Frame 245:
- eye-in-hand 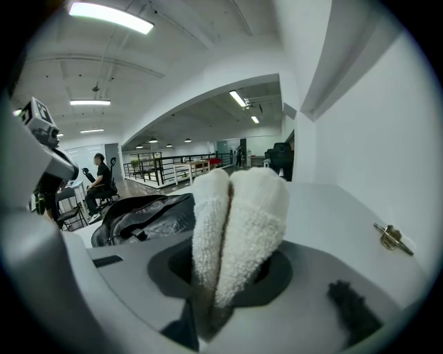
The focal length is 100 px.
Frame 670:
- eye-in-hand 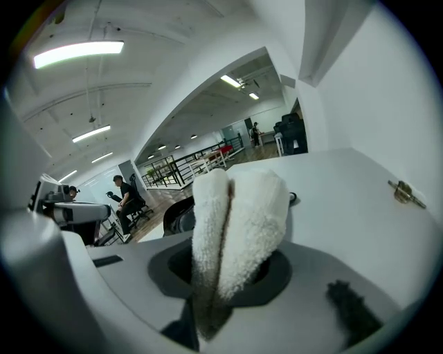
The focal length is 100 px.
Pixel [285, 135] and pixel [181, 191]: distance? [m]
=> The distance is about 3.38 metres.
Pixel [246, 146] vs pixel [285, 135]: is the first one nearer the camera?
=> nope
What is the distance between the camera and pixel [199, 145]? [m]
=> Looks like 5.32 metres.
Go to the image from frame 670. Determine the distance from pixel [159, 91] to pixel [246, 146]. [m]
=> Just about 4.74 metres.
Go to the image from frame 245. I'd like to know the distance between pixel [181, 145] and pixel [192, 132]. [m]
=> 0.89 metres
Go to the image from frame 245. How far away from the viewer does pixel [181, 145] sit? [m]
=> 5.04 metres, roughly.
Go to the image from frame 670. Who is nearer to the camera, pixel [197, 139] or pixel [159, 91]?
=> Pixel [159, 91] sits closer.
